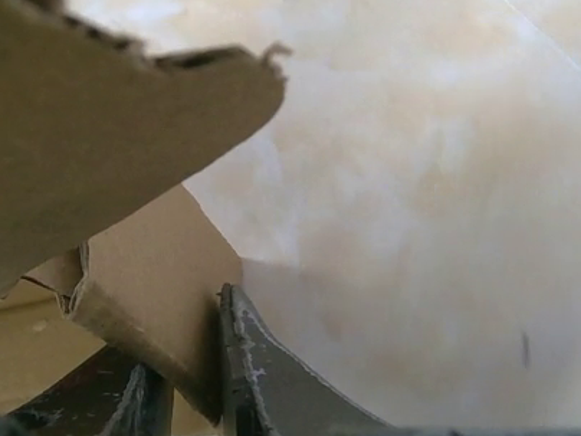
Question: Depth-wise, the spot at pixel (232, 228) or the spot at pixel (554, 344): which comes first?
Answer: the spot at pixel (554, 344)

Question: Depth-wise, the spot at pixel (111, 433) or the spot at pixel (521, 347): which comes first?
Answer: the spot at pixel (111, 433)

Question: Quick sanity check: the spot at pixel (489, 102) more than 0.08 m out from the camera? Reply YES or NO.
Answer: YES

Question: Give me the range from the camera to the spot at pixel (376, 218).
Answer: 0.169 m

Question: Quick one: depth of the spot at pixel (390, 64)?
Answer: 0.183 m

